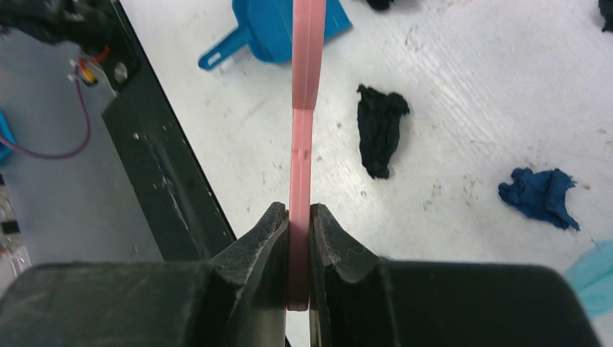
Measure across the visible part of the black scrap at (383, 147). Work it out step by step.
True span: about 8.2 cm
Opposite edges: (383, 94), (383, 178)
Span in pixels = 178 - 94 = 84 px
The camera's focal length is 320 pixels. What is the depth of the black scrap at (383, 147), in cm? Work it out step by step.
Depth = focal length * true span / span in pixels = 320 * 8.2 / 84 = 31.2 cm
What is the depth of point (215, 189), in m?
0.424
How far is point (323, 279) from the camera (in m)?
0.073
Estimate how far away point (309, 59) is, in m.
0.112
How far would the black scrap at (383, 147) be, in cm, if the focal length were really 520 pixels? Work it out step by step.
Depth = focal length * true span / span in pixels = 520 * 8.2 / 84 = 50.8 cm
